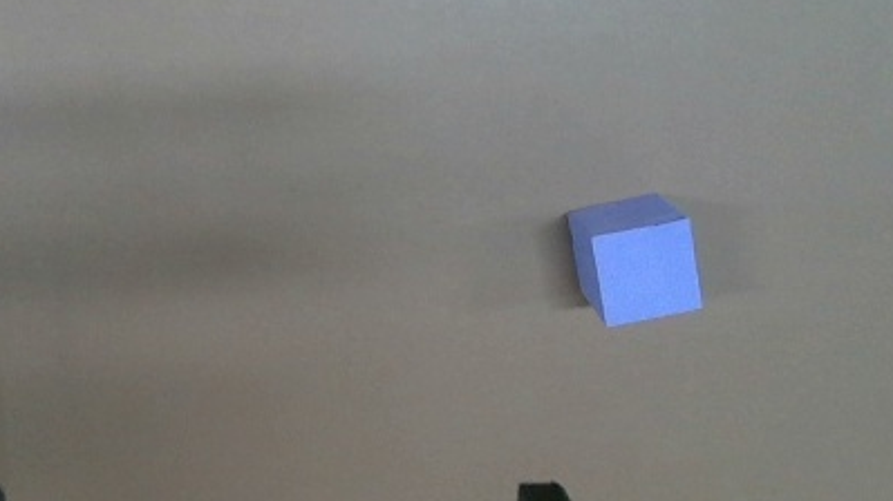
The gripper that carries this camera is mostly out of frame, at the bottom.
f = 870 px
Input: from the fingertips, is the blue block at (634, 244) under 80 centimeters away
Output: Yes
